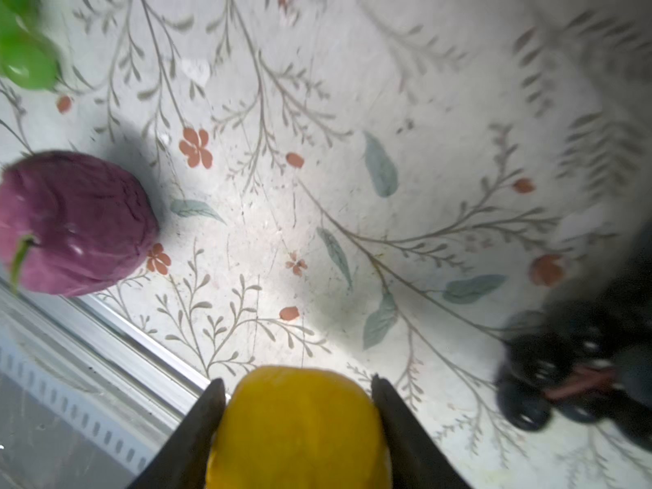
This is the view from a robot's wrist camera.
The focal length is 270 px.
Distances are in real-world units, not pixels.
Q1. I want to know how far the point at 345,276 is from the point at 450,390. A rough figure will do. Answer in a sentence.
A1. The vector from the point at 345,276 to the point at 450,390 has a length of 70 mm.

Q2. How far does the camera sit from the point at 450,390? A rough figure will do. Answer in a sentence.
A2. The z-distance from the camera to the point at 450,390 is 134 mm.

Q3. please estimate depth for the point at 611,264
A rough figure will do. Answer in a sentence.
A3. The estimated depth of the point at 611,264 from the camera is 109 mm.

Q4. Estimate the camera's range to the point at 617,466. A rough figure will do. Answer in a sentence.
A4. The camera sees the point at 617,466 at a depth of 131 mm.

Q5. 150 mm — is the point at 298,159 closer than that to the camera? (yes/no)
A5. Yes.

